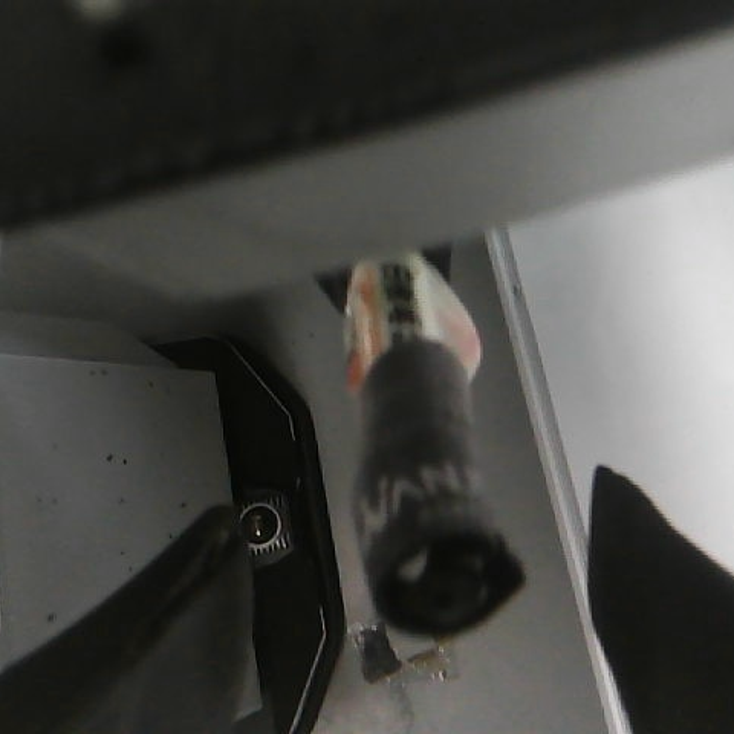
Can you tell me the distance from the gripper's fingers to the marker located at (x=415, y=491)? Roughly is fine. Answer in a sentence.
The marker located at (x=415, y=491) lies roughly 0.01 m from the fingertips.
